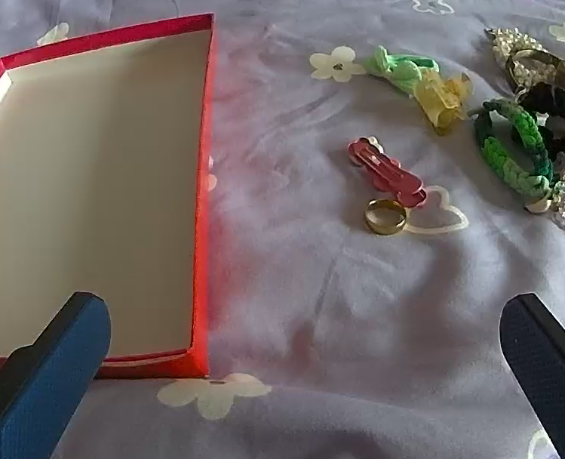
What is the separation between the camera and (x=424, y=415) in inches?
6.09

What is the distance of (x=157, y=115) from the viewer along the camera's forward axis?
12.30 inches

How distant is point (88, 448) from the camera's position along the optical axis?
6.00 inches

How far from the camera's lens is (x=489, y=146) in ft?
0.890

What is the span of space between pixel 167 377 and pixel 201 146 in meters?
0.123

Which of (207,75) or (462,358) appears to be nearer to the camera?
(462,358)

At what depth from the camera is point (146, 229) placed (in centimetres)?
25.0

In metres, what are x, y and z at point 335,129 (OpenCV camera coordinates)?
(0.034, -0.064, 0.295)

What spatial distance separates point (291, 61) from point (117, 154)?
151 mm

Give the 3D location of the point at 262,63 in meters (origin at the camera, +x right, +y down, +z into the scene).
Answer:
(-0.016, -0.128, 0.346)

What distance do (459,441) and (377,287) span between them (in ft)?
0.289

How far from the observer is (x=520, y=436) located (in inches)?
5.83

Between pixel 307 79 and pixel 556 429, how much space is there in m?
0.297

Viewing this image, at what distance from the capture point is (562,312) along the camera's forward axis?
7.52 inches

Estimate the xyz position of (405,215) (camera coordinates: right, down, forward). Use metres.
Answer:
(0.066, -0.007, 0.246)

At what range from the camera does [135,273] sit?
0.233 m

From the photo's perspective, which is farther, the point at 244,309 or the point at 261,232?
the point at 261,232

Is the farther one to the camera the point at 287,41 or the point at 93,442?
the point at 287,41

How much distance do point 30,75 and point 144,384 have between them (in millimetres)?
324

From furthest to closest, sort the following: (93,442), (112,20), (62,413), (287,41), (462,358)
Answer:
(112,20)
(287,41)
(462,358)
(93,442)
(62,413)

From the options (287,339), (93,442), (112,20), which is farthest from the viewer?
(112,20)

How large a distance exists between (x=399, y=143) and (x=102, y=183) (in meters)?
0.189

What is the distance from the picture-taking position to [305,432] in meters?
0.152
